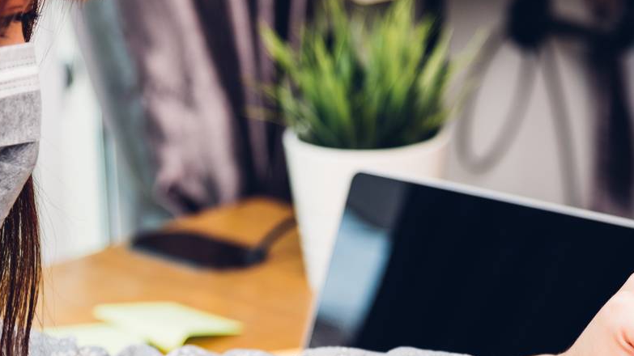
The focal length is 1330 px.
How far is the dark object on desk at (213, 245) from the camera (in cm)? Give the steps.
Endpoints: (130, 243), (294, 227)
True size ≈ 18.5 cm
Size in pixels = sqrt((294 - 130)^2 + (243 - 227)^2) = 165 px
Distance = focal length * true size / size in pixels = 1330 * 18.5 / 165 = 149.1 cm
